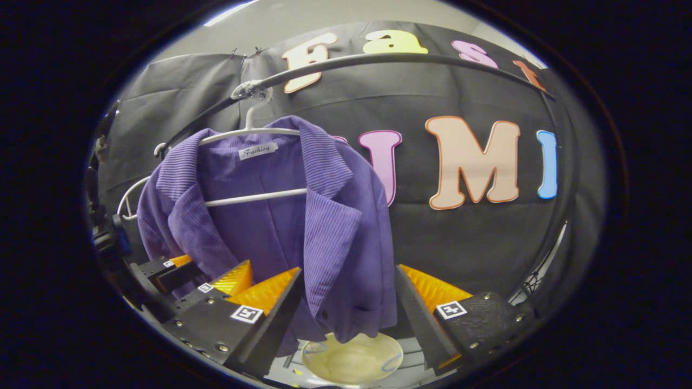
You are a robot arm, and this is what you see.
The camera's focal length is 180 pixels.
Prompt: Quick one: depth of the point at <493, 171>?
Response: About 37.5 centimetres

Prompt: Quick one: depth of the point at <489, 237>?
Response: About 43.5 centimetres

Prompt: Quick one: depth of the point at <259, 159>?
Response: About 20.7 centimetres

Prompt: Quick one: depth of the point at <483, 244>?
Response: About 44.7 centimetres

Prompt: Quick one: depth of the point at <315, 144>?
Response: About 19.7 centimetres

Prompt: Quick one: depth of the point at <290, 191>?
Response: About 22.3 centimetres

